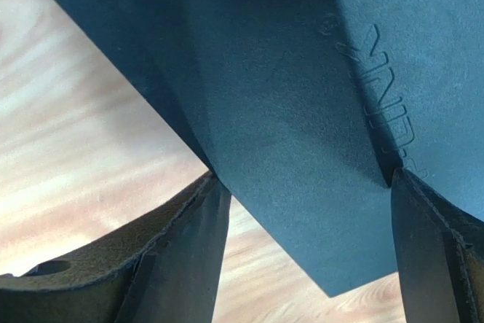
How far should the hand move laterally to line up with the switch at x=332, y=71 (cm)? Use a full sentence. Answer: The TCP must translate sideways to align with the switch at x=332, y=71, by 0.5 cm right.
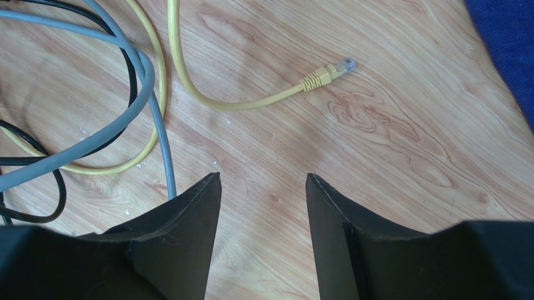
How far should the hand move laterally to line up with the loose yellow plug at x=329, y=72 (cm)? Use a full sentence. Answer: The TCP must translate sideways to align with the loose yellow plug at x=329, y=72, by 5.1 cm right.
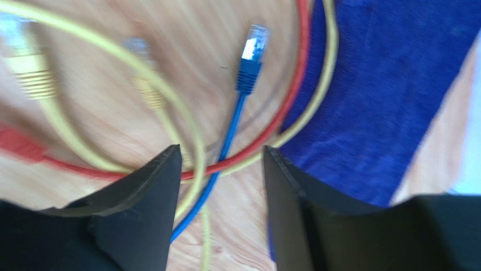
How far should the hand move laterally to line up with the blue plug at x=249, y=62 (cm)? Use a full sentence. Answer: The TCP must translate sideways to align with the blue plug at x=249, y=62, by 1.7 cm right.
